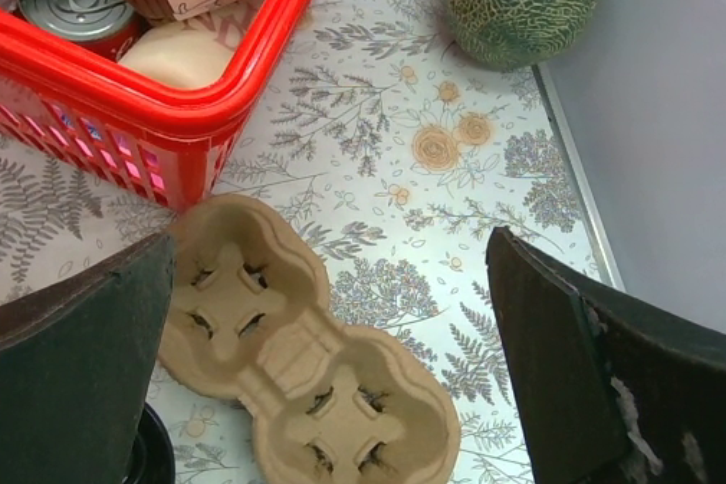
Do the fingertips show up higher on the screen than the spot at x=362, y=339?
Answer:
Yes
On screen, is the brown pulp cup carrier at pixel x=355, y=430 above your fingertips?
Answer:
No
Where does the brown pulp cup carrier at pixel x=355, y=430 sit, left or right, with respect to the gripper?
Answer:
Right
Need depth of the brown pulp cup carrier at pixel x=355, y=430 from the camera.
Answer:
348 millimeters
